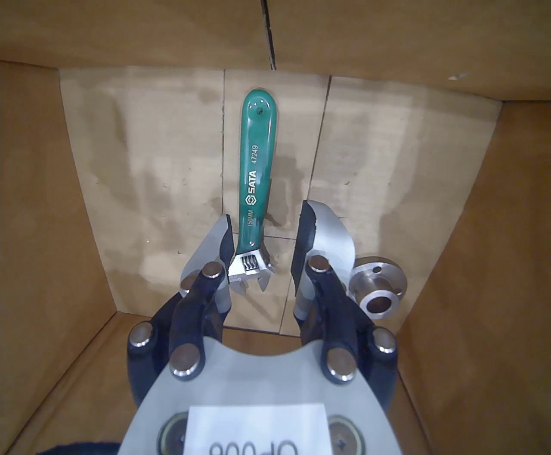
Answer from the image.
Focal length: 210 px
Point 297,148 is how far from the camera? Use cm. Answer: 13 centimetres.
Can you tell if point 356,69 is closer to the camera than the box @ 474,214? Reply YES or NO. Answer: YES.
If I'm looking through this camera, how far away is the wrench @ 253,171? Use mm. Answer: 134 millimetres.
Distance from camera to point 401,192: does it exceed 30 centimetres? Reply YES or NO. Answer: NO.
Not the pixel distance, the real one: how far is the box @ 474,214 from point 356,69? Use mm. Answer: 123 millimetres.
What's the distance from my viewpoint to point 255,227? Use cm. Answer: 15 centimetres.
